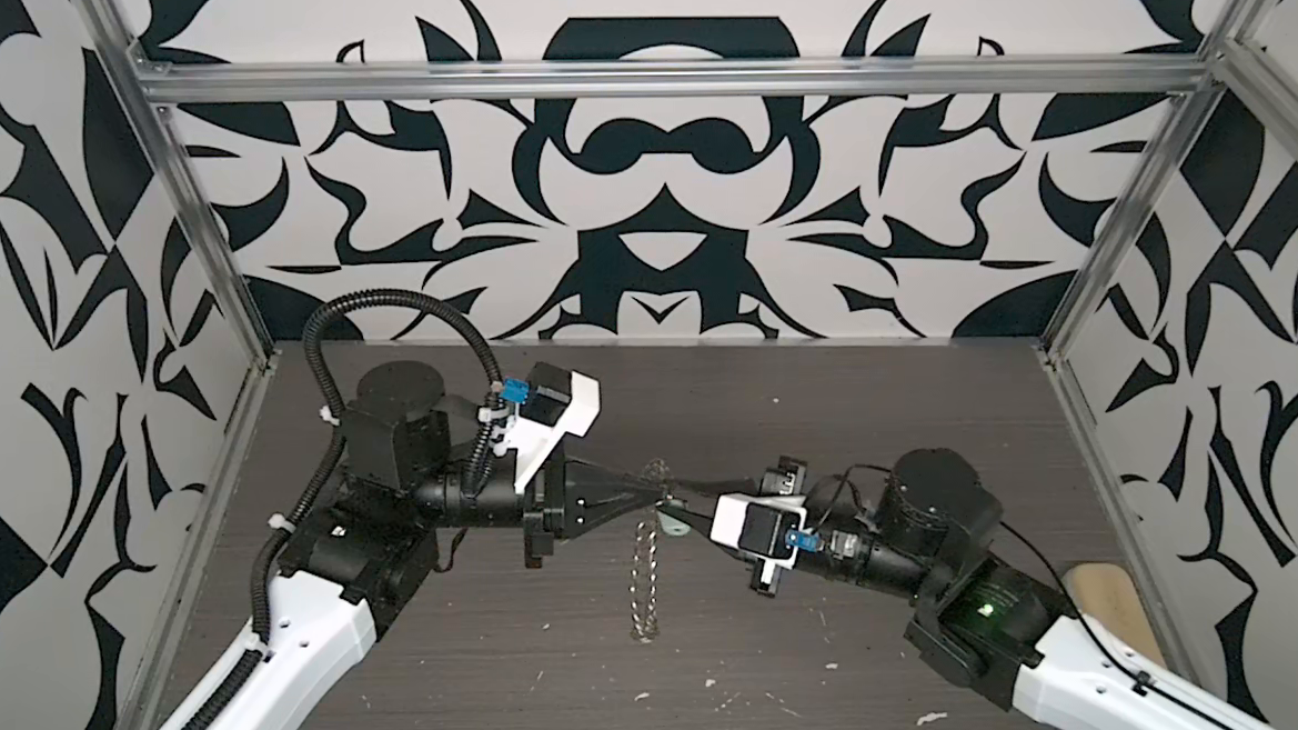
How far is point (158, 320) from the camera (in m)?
1.026
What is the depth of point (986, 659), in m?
0.541
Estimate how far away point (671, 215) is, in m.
1.109
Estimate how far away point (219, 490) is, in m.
1.131
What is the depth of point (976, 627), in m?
0.543
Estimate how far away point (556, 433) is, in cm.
55.9
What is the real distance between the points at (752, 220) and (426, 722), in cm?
73.6
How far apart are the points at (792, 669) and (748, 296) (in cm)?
54.3
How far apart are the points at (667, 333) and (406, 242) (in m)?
0.394
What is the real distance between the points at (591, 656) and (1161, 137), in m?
0.906
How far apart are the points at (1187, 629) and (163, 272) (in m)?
1.312
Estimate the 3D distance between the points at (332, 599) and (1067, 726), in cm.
46.2
